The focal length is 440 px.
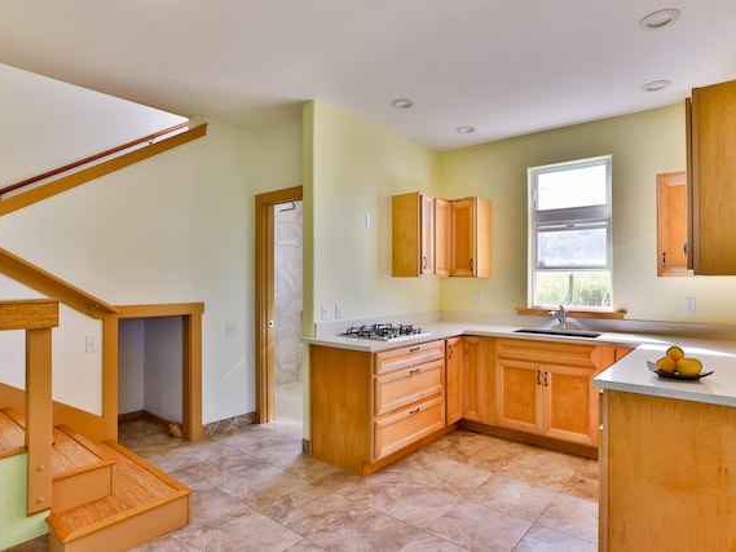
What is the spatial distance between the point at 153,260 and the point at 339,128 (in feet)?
6.03

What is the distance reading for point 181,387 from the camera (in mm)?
3874

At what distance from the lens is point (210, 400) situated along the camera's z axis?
12.5ft

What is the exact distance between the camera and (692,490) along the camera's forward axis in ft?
5.84

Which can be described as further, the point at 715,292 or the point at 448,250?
the point at 448,250

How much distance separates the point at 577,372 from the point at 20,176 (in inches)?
190

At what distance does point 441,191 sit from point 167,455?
356 cm

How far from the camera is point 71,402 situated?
301cm

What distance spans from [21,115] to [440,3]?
368 cm

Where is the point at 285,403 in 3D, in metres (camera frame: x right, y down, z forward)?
(-0.93, 1.43, 4.91)

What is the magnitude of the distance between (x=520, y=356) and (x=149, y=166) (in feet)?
10.9

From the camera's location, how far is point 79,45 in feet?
8.41

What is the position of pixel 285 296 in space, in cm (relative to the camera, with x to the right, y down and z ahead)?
(-111, 28, 590)

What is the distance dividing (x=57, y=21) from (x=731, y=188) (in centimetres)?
331

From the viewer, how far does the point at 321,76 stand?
2968mm

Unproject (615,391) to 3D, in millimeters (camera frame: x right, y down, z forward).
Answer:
(1089, 508, 1949)

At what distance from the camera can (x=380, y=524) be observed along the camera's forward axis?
2424mm

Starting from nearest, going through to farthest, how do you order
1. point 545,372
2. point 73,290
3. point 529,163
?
point 73,290
point 545,372
point 529,163

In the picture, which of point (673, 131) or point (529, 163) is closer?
point (673, 131)

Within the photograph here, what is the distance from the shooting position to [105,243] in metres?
3.27

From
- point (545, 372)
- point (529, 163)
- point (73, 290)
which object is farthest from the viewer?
point (529, 163)

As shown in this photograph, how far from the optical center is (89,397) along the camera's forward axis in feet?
10.1
